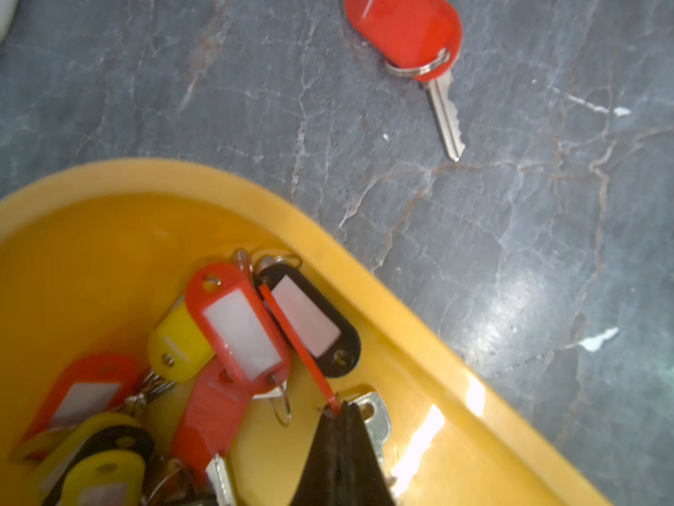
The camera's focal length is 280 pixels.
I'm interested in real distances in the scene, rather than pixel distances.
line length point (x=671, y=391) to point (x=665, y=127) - 10 centimeters.
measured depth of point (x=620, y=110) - 11 centimeters.
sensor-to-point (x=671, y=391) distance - 11 centimeters.
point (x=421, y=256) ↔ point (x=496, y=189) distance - 4 centimeters.
